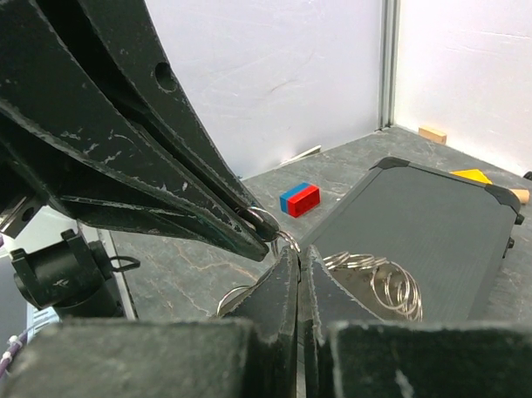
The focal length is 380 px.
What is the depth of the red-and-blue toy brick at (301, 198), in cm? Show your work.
True size ≈ 7.6 cm
Edges: (282, 210), (318, 188)
Size in the image = √((318 − 282)² + (210 − 188)²) = 42 px
Depth = focal length × true size ÷ size in the image = 380 × 7.6 ÷ 42 = 68.8 cm
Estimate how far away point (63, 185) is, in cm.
13.1
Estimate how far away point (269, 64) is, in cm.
78.9
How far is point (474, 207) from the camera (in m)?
0.48
